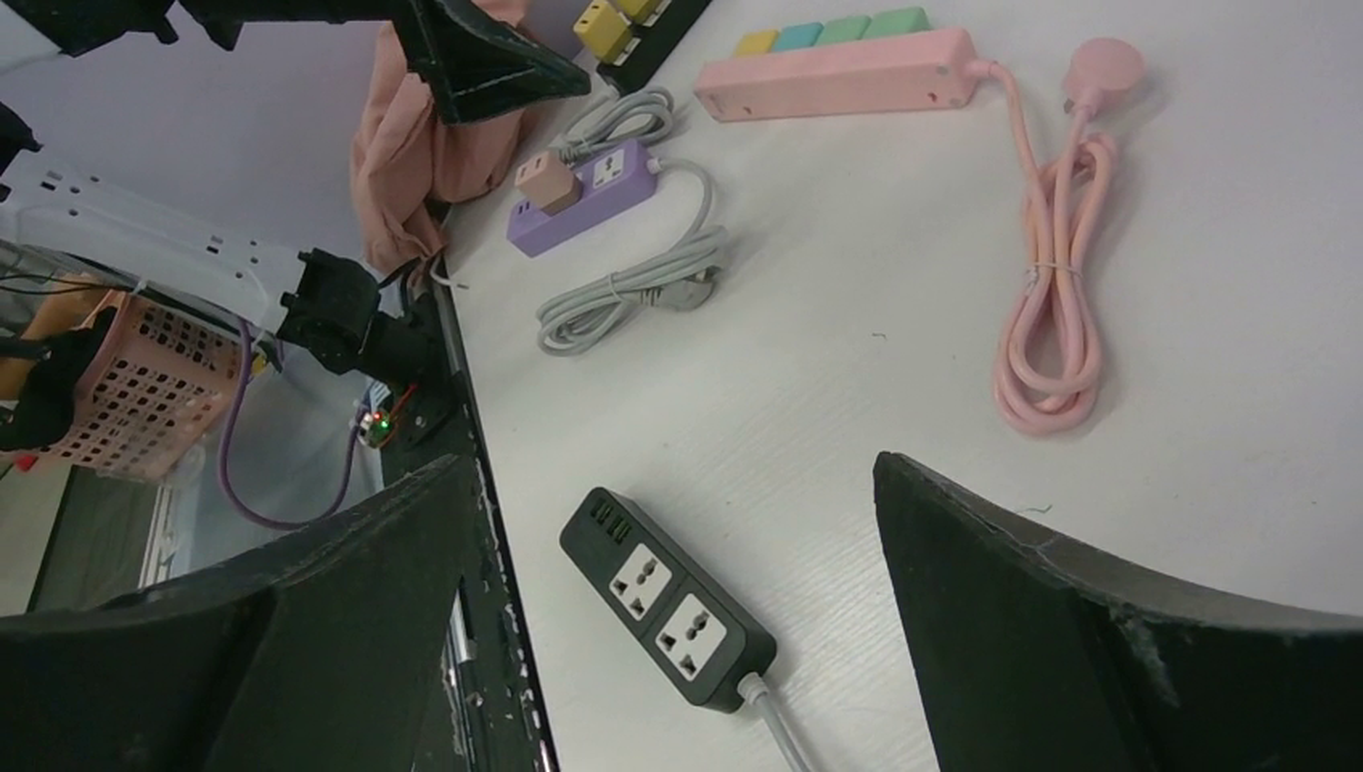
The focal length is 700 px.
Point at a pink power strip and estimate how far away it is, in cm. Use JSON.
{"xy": [888, 73], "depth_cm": 45.7}
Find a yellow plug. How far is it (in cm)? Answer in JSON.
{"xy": [603, 41], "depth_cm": 68.0}
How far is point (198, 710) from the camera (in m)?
0.065
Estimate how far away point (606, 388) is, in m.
0.539
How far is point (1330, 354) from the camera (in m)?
0.288
